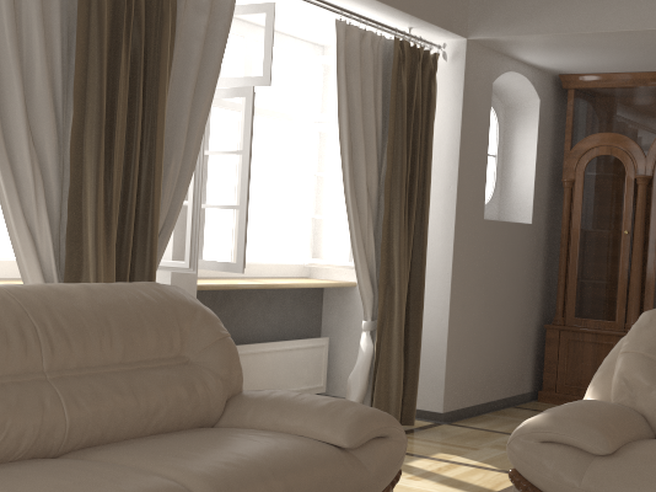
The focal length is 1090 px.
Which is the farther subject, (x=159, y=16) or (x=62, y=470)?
(x=159, y=16)

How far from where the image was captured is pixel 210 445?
307 centimetres

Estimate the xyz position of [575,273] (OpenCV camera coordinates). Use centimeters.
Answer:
(172, 19, 762)

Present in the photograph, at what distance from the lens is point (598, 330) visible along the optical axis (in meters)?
7.47

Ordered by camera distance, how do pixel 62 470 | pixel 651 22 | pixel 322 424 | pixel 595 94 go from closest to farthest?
pixel 62 470
pixel 322 424
pixel 651 22
pixel 595 94

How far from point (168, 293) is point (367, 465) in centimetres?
89

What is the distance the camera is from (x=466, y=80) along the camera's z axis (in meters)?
6.55

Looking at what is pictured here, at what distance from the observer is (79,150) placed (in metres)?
4.06

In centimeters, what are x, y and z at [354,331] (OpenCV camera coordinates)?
(17, 54, 690)

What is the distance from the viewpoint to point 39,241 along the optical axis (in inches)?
158

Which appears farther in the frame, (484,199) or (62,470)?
(484,199)

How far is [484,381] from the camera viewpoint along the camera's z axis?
23.1 ft

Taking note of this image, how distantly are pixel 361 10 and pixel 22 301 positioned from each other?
3303mm

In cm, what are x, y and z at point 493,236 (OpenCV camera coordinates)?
(106, -6, 703)

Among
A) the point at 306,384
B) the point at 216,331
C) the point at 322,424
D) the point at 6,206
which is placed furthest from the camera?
the point at 306,384

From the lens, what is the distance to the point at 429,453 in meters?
5.61

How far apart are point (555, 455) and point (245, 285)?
2680 mm

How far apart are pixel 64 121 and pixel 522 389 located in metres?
4.48

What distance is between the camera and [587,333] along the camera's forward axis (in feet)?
24.7

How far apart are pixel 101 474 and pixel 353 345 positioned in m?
4.30

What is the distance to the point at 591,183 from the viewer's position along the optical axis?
299 inches

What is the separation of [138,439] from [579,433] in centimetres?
141

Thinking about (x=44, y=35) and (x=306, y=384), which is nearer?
(x=44, y=35)
